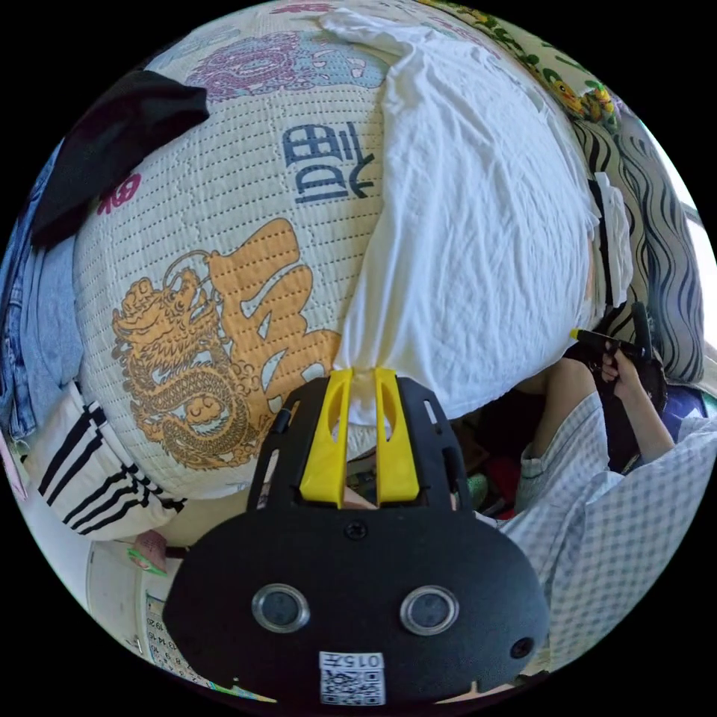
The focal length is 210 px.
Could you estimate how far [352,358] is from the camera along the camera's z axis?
0.148 m

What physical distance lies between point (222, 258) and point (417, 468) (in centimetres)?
14.8

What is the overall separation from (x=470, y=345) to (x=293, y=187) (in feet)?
0.645

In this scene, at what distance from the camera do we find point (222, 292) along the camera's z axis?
10.6 cm

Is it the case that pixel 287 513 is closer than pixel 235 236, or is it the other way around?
pixel 287 513

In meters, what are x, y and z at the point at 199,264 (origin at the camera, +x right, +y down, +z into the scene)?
(-0.100, -0.062, 0.094)

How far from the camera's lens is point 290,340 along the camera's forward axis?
0.132 m

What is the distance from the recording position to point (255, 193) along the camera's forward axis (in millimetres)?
90

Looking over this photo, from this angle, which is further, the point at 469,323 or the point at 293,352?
the point at 469,323

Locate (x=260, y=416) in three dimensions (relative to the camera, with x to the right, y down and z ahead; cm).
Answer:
(-7.6, 3.7, 14.1)

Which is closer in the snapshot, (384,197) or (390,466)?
(390,466)

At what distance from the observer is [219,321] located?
11.1 cm

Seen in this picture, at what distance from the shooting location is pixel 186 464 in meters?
0.125

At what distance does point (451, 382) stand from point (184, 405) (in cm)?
23.1

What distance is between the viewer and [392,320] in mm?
147

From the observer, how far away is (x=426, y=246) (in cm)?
14.0

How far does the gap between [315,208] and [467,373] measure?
0.198m

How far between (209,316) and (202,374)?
40 millimetres

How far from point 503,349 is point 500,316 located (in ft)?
0.142

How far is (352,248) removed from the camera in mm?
123

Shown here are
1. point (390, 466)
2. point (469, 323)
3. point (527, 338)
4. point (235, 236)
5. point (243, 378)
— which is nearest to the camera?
point (390, 466)

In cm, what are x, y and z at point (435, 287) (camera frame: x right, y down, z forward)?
(5.7, -6.2, 15.4)

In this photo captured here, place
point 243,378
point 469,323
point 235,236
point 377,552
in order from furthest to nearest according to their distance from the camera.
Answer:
point 469,323, point 243,378, point 235,236, point 377,552
